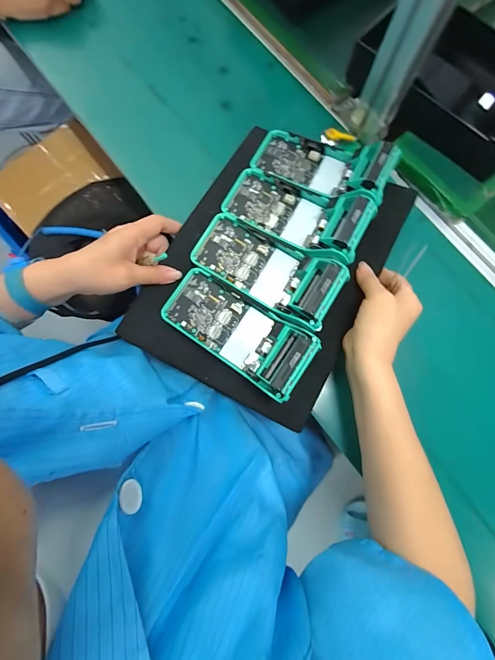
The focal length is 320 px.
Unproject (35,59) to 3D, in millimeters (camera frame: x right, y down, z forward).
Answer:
(-322, -414, 474)

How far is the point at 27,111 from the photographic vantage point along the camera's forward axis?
2.328 ft

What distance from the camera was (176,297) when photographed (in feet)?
1.240

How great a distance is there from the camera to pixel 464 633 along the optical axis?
0.239 m

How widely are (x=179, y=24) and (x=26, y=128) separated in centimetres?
49.3

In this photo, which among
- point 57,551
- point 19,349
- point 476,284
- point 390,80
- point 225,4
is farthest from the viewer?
point 225,4

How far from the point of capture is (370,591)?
0.253 metres

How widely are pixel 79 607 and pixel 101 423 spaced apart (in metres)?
0.107

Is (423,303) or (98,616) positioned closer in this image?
(98,616)

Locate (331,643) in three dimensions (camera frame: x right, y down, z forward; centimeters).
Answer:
(5.5, 20.4, 21.9)

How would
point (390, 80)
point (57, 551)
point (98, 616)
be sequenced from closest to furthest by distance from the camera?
point (98, 616)
point (57, 551)
point (390, 80)

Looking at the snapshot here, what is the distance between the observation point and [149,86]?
46.5 cm

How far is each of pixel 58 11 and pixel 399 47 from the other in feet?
1.663

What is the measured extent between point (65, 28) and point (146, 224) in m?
0.406

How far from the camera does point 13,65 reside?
642 mm

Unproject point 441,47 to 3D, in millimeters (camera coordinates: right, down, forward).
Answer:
(292, -428, 452)

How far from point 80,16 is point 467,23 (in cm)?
57.4

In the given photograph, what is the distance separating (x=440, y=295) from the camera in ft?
1.526

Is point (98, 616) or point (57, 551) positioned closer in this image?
point (98, 616)

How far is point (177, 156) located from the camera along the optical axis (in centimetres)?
47.6

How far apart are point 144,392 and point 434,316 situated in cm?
42.0

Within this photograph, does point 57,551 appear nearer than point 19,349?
Yes

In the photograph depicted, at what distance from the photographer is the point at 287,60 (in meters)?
0.463
